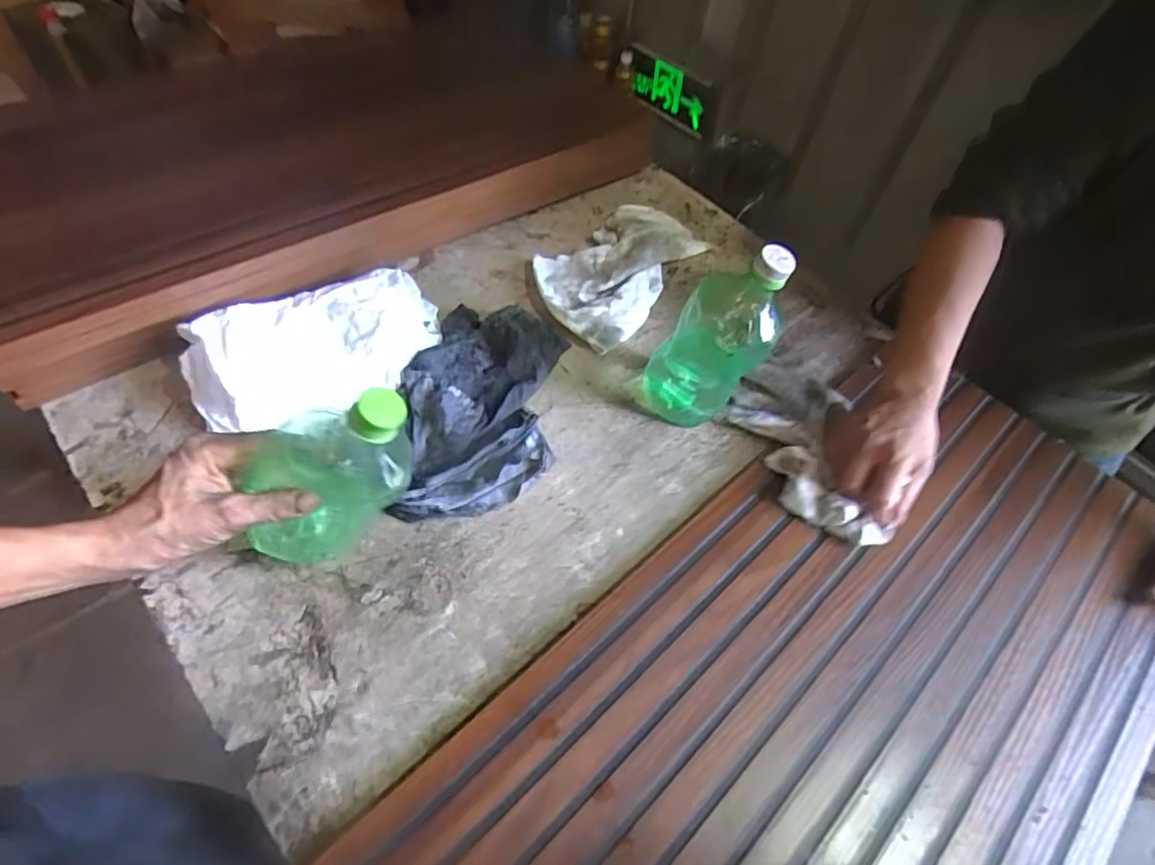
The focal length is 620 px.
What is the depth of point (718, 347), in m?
0.53
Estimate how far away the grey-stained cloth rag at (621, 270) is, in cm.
74.4
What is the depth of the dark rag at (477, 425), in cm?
60.7
